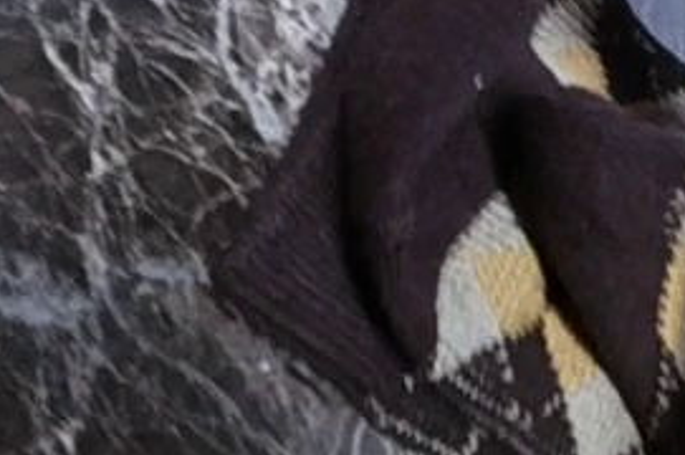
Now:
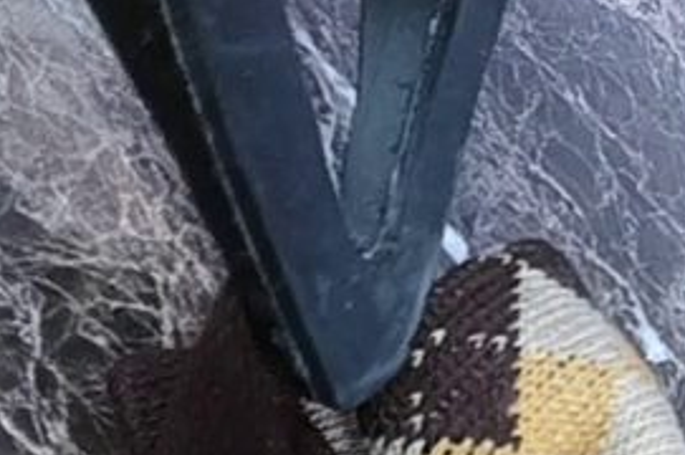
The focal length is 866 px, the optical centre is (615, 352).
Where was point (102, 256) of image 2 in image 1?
out of view
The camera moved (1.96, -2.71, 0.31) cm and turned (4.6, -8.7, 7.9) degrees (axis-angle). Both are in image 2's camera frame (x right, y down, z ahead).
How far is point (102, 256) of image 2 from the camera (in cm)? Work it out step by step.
In image 1: out of view, so can't triangulate
Estimated depth: about 10.2 cm
